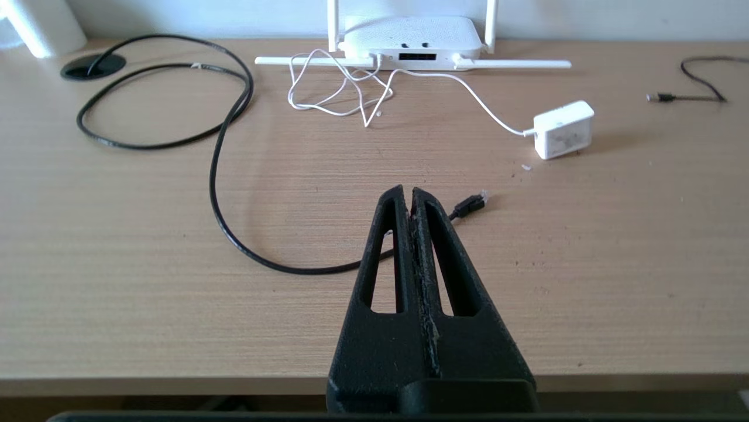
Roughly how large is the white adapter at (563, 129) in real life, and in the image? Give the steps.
True size ~ 5.4 cm
Edge pixels: (556, 108), (572, 152)
Size in the image = sqrt((572 - 556)**2 + (152 - 108)**2) = 47 px
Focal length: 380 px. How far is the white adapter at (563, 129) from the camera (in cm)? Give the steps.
Distance from the camera = focal length * true size / size in the image = 380 * 5.4 / 47 = 43.7 cm
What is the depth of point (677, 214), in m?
0.387
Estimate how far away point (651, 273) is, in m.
0.339
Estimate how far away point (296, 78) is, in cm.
56.7
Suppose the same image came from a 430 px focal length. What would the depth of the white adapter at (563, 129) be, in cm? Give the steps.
Distance from the camera = focal length * true size / size in the image = 430 * 5.4 / 47 = 49.4 cm
